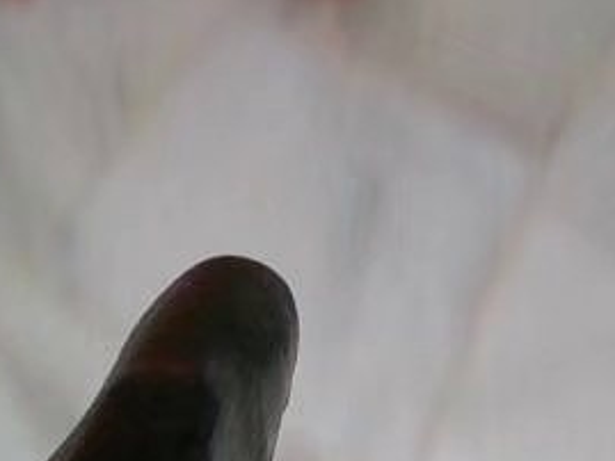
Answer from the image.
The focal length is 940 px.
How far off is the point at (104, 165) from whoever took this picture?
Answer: 78.4 centimeters.
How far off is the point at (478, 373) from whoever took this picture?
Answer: 68.4 centimeters.
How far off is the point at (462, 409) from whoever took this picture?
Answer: 69.2 centimeters.
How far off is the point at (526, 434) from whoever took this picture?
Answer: 67.6 centimeters.
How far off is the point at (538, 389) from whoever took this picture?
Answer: 66.8 centimeters.
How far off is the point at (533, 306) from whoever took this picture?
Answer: 66.1 centimeters.
